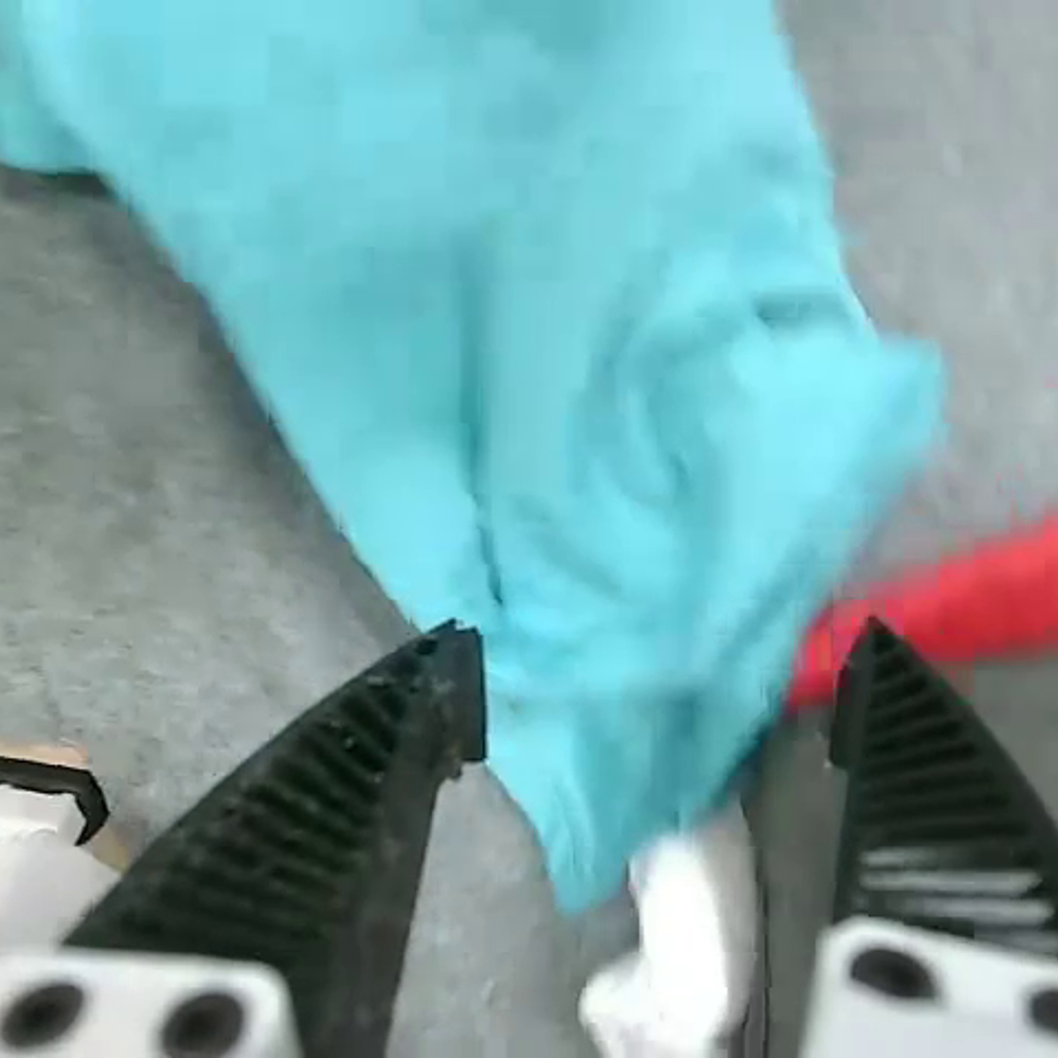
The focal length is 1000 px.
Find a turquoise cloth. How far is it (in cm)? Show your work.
Location: (552, 375)
Opposite edges: (285, 440), (786, 58)
Span in the image = sqrt((786 - 285)^2 + (440 - 58)^2) = 630 px
Actual span: about 15.1 cm
Distance from the camera = focal length * actual span / span in the image = 1000 * 15.1 / 630 = 24.0 cm
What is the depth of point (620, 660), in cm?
26.8
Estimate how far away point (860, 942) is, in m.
0.076
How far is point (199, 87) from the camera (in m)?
0.218
